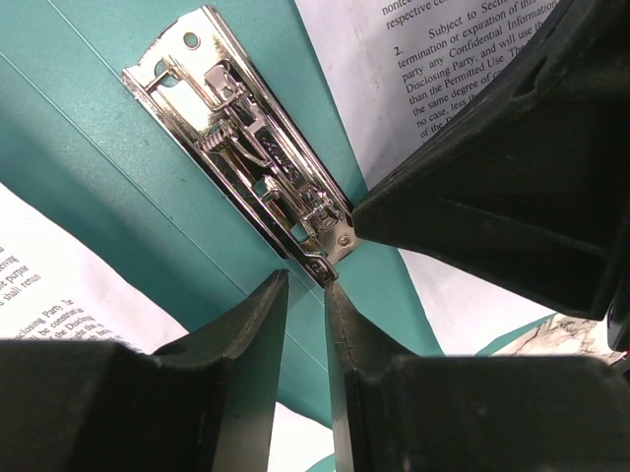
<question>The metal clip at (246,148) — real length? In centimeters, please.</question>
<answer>It's about 9.9 cm long.</answer>
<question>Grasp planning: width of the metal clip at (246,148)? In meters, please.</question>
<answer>Close to 0.034 m.</answer>
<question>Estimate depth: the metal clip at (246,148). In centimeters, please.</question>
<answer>Estimated at 13.2 cm.</answer>
